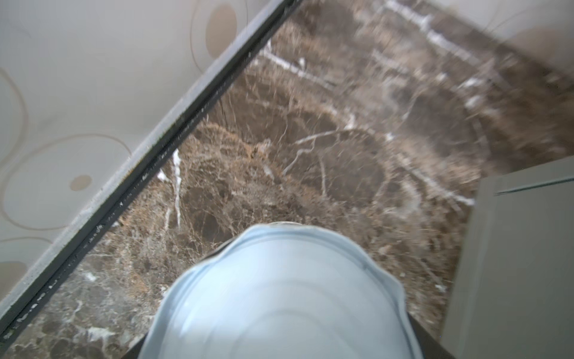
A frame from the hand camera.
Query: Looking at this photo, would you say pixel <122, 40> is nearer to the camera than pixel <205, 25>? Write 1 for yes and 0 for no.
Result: 1
